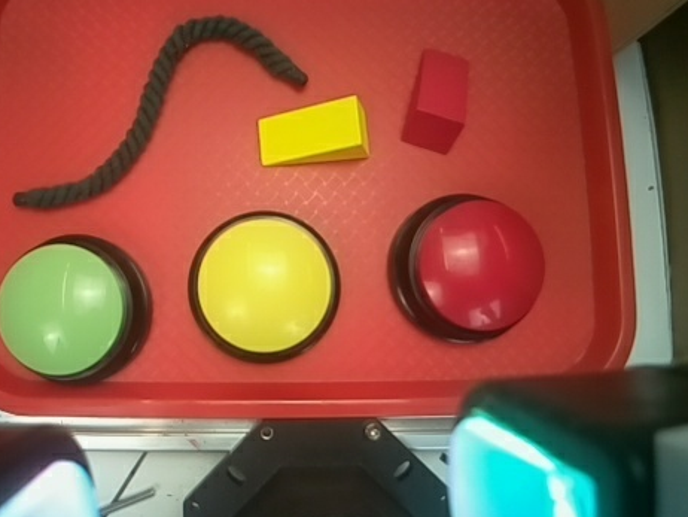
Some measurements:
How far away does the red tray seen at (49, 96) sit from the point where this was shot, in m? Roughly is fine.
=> 0.30 meters
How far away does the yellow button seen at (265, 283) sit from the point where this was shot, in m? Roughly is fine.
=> 0.26 meters
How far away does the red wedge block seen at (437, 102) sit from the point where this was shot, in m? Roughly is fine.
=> 0.31 meters
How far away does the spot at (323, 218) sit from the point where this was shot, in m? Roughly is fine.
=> 0.31 meters
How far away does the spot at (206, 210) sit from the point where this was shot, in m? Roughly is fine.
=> 0.30 meters
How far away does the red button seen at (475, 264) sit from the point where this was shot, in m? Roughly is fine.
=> 0.28 meters
